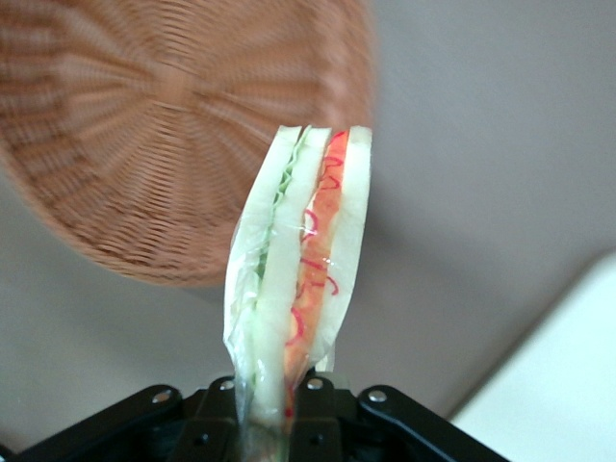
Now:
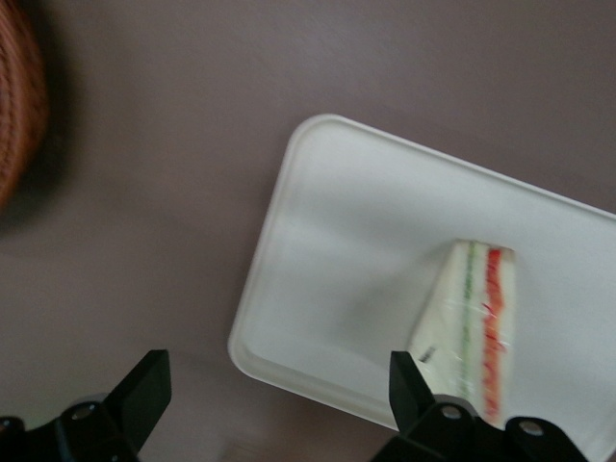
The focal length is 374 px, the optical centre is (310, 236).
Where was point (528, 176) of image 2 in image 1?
out of view
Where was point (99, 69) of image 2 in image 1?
[398, 144]
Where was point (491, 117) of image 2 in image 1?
out of view
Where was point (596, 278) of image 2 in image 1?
out of view
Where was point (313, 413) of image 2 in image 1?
out of view
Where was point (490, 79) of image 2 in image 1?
out of view
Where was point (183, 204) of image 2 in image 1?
[430, 303]
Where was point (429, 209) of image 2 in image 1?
out of view
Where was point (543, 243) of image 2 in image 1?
out of view
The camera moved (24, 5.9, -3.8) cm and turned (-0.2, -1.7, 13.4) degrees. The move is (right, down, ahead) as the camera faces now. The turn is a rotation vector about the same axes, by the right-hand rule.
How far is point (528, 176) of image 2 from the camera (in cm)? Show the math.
Same point in image 1: out of view, so can't triangulate
Depth ≈ 30.1 cm
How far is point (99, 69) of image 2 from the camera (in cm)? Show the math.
Same point in image 1: (398, 144)
Lens distortion: small
Corrected for the turn = (398, 144) rotated by (0.2, 1.7, -13.4) degrees = (386, 123)
Parallax in x = 386 - 99 = 287 px
Pixels from centre = 386 - 310 = 76 px
Depth = (focal length * move right - pixels from centre * move ahead) / parallax = (374 * 24 - 76 * (-3.8)) / 287 = (8976 - (-288.8)) / 287 = 9264.8 / 287 = 32.3 cm
